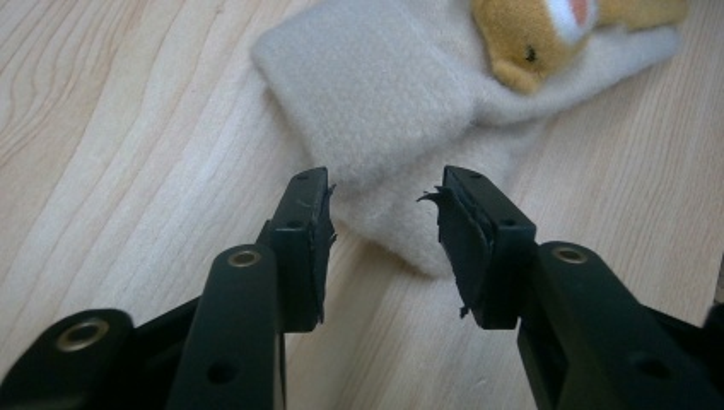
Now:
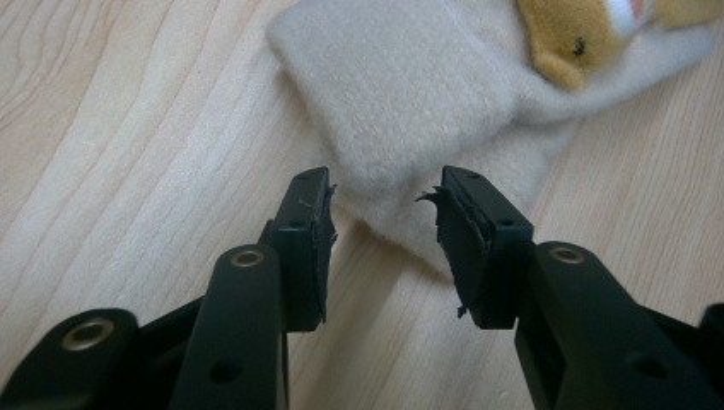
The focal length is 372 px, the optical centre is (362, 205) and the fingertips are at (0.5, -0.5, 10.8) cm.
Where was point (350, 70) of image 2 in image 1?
[322, 84]
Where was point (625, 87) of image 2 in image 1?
[584, 88]
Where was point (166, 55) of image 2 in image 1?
[163, 77]
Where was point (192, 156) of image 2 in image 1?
[187, 167]
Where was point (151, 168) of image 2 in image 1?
[150, 179]
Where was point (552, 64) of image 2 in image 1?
[506, 70]
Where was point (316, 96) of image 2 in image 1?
[292, 109]
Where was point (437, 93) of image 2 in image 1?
[401, 100]
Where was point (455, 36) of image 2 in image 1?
[417, 49]
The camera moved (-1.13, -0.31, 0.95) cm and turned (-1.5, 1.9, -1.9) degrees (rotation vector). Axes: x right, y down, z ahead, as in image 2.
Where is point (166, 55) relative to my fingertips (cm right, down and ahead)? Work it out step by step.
Match in image 1: (163, 77)
Lens distortion: small
Without the rotation = (163, 77) rotated by (1.5, -1.9, 1.9) degrees = (149, 57)
Disparity in x = 149 - 166 = -17 px
Pixels from centre = 149 - 362 = -213 px
Depth = (focal length × move right - pixels from centre × move ahead) / disparity = (372 × (-1.13) - (-213) × 0.95) / (-17) = (-420.36 - (-202.35)) / (-17) = -218.01 / (-17) = 12.8 cm
Right of the camera = (x - centre x) × depth / focal length = (166 - 362) × 12.8 / 372 = -6.7 cm
Down from the camera = (y - centre y) × depth / focal length = (55 - 205) × 12.8 / 372 = -5.2 cm
From the fingertips = (right, down, depth) - fingertips = (-6.7, -5.2, 12.8) - (0.5, -0.5, 10.8) = (-7.2, -4.7, 2.0) cm
Between the fingers? no
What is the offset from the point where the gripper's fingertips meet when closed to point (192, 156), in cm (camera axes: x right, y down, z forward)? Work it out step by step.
Match in image 1: (187, 167)
Lens distortion: small
Without the rotation = (187, 167) rotated by (1.5, -1.9, 1.9) degrees = (173, 150)
Disparity in x = 173 - 192 = -19 px
Pixels from centre = 173 - 362 = -189 px
Depth = (focal length × move right - pixels from centre × move ahead) / disparity = (372 × (-1.13) - (-189) × 0.95) / (-19) = (-420.36 - (-179.55)) / (-19) = -240.81 / (-19) = 12.7 cm
Right of the camera = (x - centre x) × depth / focal length = (192 - 362) × 12.7 / 372 = -5.8 cm
Down from the camera = (y - centre y) × depth / focal length = (156 - 205) × 12.7 / 372 = -1.7 cm
From the fingertips = (right, down, depth) - fingertips = (-5.8, -1.7, 12.7) - (0.5, -0.5, 10.8) = (-6.3, -1.2, 1.9) cm
Between the fingers? no
